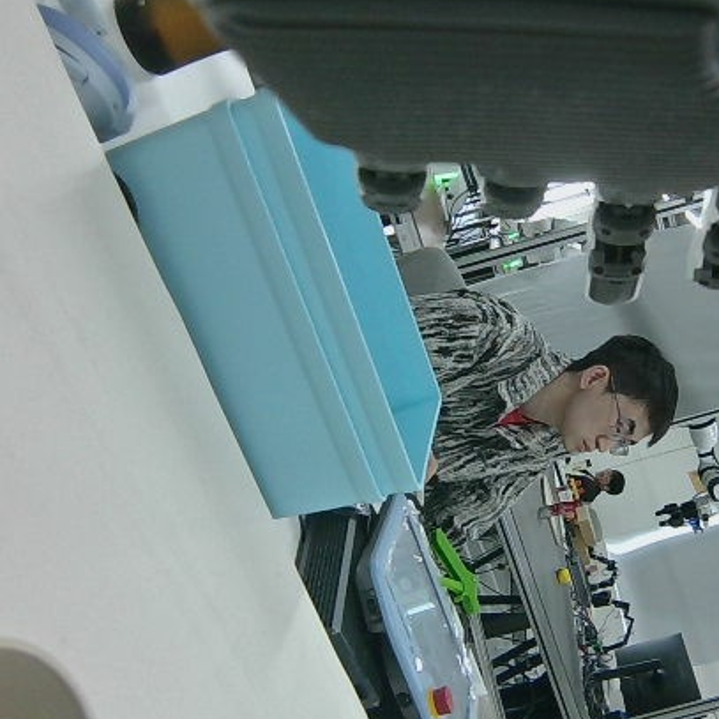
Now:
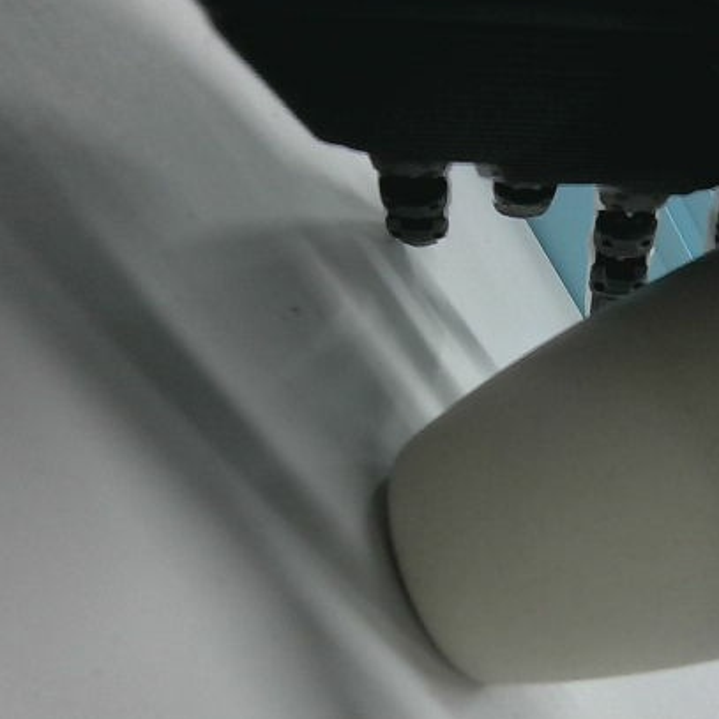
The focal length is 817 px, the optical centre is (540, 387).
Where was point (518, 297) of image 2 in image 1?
[117, 516]
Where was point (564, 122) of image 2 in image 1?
moved
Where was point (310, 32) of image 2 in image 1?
on the gripper
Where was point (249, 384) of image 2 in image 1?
out of view
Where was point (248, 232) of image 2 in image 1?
out of view
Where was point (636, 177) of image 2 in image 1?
on the gripper
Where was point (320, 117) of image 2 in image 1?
on the gripper
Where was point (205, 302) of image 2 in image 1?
out of view
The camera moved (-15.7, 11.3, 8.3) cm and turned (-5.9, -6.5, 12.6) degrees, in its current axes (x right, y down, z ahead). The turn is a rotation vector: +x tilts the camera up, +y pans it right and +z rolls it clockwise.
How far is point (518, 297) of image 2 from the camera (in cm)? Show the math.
Match in image 1: (117, 516)
Lens distortion: small
Corrected for the turn = (117, 516) rotated by (5.9, 6.5, -12.6) degrees = (260, 501)
Shift in x = 260 - 518 = -258 px
Pixels from centre = 260 - 540 = -280 px
Depth = (focal length * move right - pixels from centre * move ahead) / shift = (817 * (-15.7) - (-280) * 8.3) / (-258) = (-12826.9 - (-2324)) / (-258) = -10502.9 / (-258) = 40.7 cm
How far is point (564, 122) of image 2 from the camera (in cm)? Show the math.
Match in image 1: it moved, so can't triangulate
Depth by eye: about 8.8 cm
